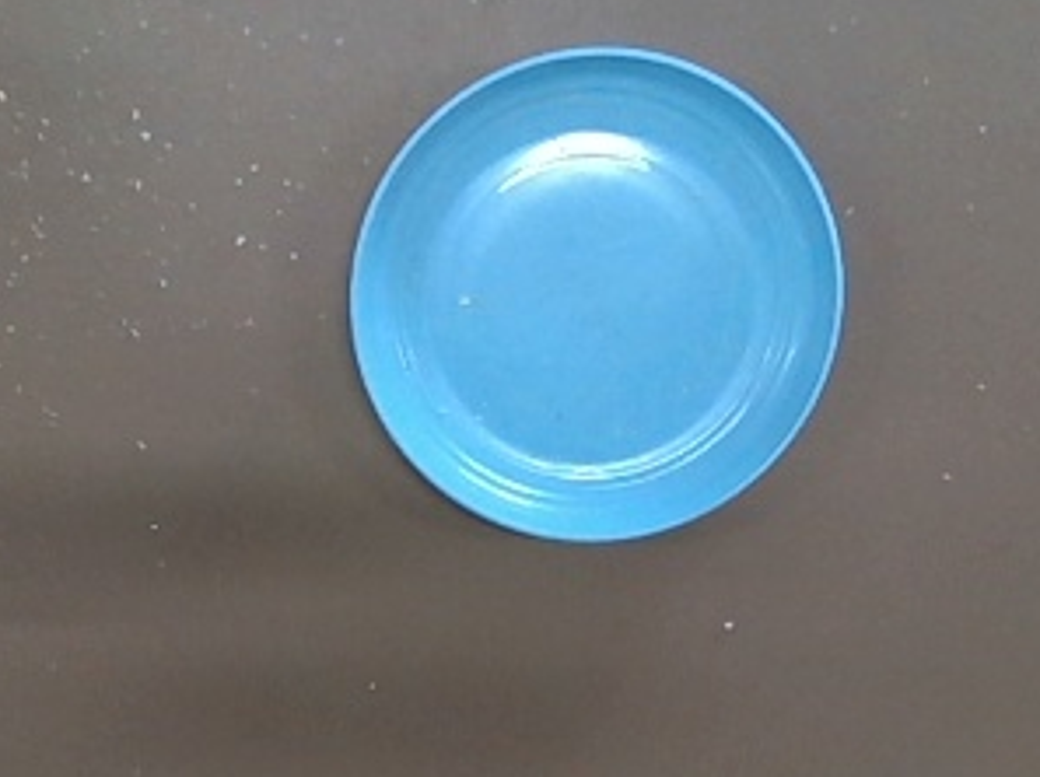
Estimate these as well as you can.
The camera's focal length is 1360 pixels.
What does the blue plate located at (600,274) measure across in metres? 0.197
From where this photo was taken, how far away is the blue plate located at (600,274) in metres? 0.558
